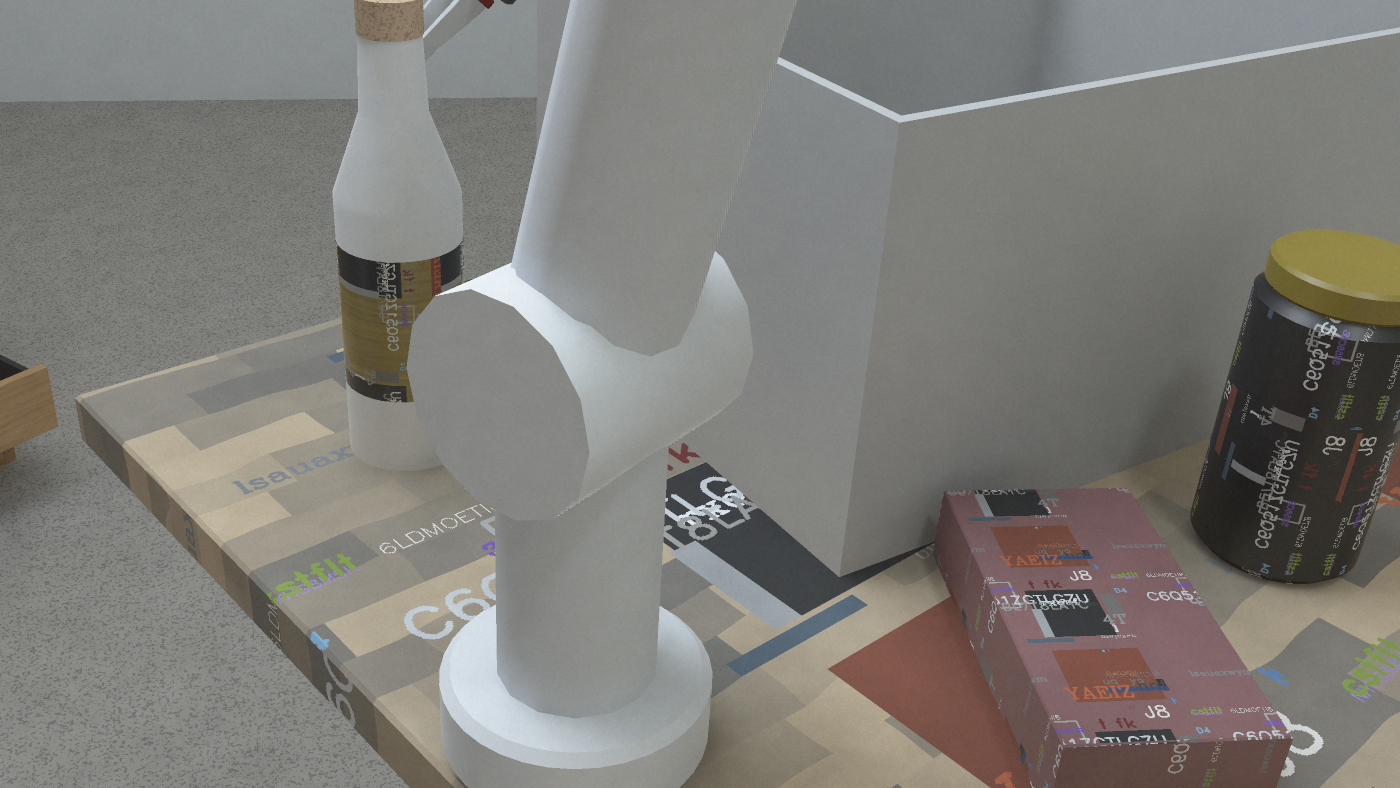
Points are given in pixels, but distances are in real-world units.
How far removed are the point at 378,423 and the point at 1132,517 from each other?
0.362 metres

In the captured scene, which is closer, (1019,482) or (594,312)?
(594,312)

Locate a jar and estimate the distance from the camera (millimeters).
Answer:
[1306, 411], 642 millimeters

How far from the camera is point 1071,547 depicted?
25.21 inches

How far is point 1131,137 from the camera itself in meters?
0.648

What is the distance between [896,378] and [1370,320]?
0.661 ft

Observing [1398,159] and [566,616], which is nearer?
[566,616]

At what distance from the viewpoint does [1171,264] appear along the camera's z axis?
0.709m

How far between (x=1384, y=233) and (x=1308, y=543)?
0.765 ft

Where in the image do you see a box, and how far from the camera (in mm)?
[1101, 645], 582 mm

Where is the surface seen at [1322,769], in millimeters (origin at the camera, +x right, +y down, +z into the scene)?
(249, 150, 582)

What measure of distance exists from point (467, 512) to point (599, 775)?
21.3cm

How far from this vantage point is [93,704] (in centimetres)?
159.4

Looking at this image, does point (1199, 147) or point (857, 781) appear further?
point (1199, 147)

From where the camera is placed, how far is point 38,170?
287.8 cm

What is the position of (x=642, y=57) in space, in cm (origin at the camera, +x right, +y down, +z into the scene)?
(-1.5, -9.0, 39.1)

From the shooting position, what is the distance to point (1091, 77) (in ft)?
3.238

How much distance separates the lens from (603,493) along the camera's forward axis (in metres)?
0.485

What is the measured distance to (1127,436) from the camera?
0.757 meters
